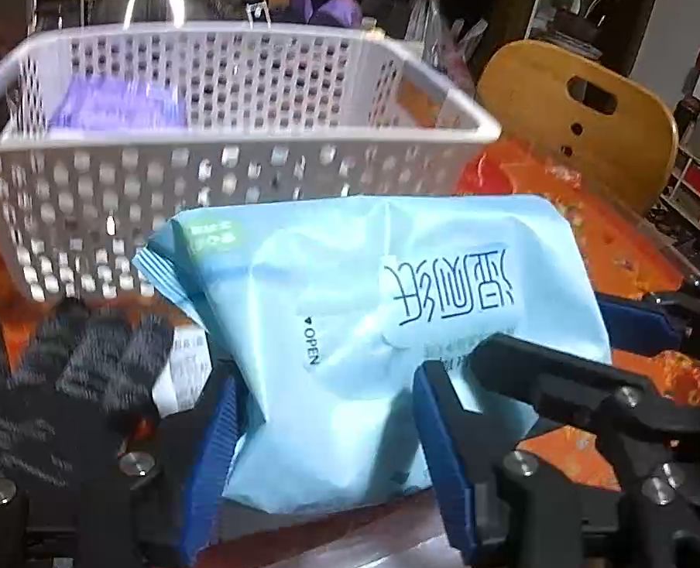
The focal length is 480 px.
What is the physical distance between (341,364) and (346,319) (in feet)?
0.040

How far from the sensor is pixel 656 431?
3.47 inches

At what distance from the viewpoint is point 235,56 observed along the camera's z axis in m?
0.351

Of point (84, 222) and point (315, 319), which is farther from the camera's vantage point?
point (84, 222)

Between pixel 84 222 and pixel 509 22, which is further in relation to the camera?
pixel 509 22

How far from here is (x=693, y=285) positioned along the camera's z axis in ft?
0.497

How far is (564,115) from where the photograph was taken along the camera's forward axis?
771 millimetres

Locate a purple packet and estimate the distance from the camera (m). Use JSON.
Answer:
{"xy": [117, 108], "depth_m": 0.263}

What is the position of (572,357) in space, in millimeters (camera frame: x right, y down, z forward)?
(61, 21, 119)

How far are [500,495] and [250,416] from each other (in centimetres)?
6.2

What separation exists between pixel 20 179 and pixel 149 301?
0.107 metres

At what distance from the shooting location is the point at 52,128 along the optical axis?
232mm

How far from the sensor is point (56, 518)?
6.1cm

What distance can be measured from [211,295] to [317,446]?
0.047m

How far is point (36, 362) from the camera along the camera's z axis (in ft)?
0.665

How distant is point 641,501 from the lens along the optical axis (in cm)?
6.7

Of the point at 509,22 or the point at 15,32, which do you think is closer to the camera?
the point at 15,32

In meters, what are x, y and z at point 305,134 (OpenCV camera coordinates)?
(-0.019, -0.065, 0.200)
